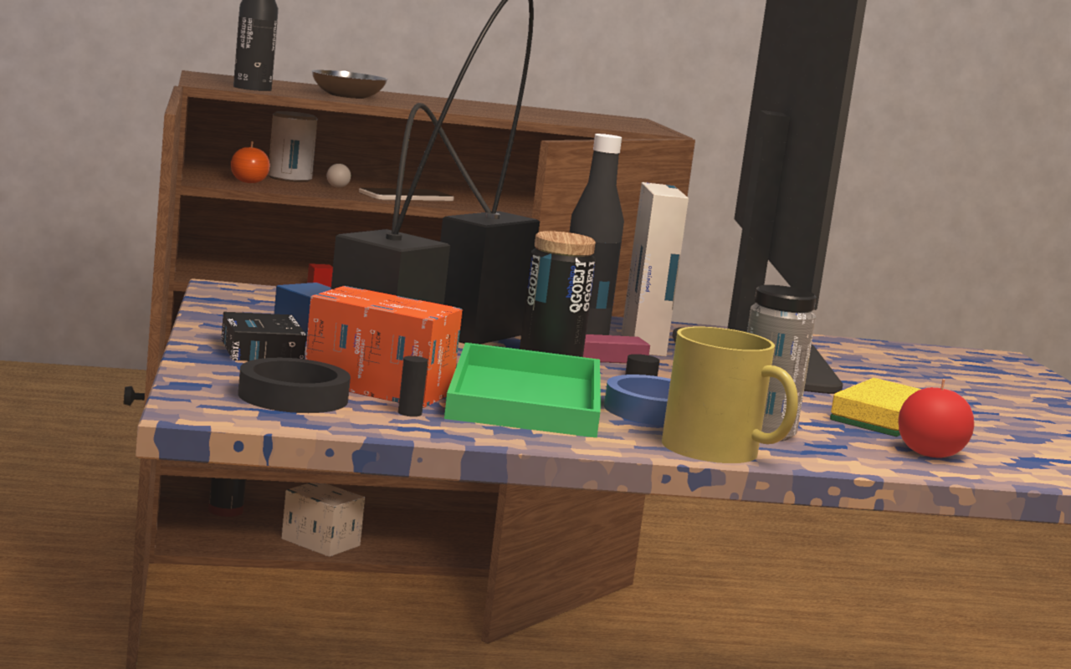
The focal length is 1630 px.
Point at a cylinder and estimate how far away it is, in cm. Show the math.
Pixel: (412, 385)
Edge pixels: (409, 415), (415, 356)
Apparent span = sqrt((415 - 409)^2 + (415 - 356)^2) = 59 px
True span ≈ 5.4 cm
Distance = focal length * true span / apparent span = 1630 * 5.4 / 59 = 149.2 cm
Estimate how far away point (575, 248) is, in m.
1.661
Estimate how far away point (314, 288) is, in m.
1.711
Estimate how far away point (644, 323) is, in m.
1.804
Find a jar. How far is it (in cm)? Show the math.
Pixel: (558, 293)
Edge pixels: (551, 353), (566, 233)
Apparent span = sqrt((566 - 551)^2 + (353 - 233)^2) = 121 px
True span ≈ 12.5 cm
Distance = focal length * true span / apparent span = 1630 * 12.5 / 121 = 168.4 cm
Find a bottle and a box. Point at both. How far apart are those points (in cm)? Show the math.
Bottle: pixel (602, 227), depth ≈ 180.8 cm
Box: pixel (654, 265), depth ≈ 179.0 cm
Difference in the image plane ≈ 7.2 cm
Depth difference = 180.8 - 179.0 = 1.8 cm
Distance = sqrt(difference in the image plane^2 + depth difference^2) = sqrt(7.2^2 + 1.8^2) = 7.4 cm
